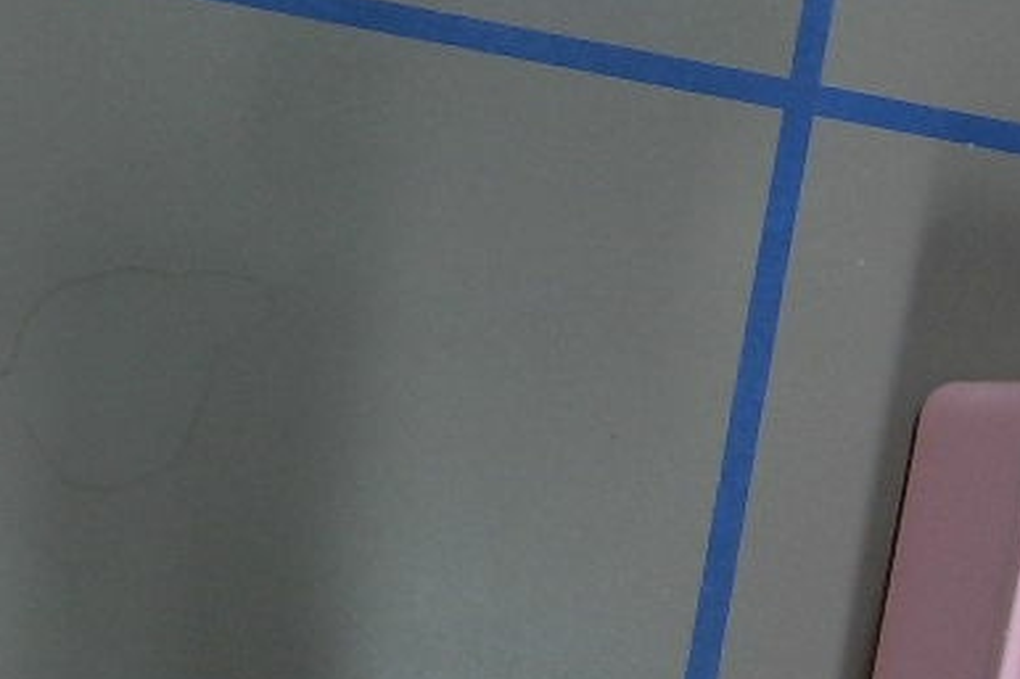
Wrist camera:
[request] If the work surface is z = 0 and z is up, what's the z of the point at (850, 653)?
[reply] approx. 0.0 cm
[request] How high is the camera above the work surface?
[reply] approx. 38.8 cm
